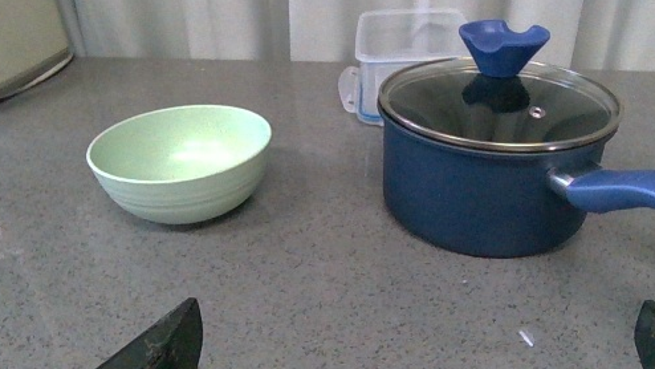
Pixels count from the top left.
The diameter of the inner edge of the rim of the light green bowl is 12 cm.
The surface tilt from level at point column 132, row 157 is 64 degrees.
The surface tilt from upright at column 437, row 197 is 5 degrees.
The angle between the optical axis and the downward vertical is 60 degrees.
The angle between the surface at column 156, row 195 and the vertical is 11 degrees.
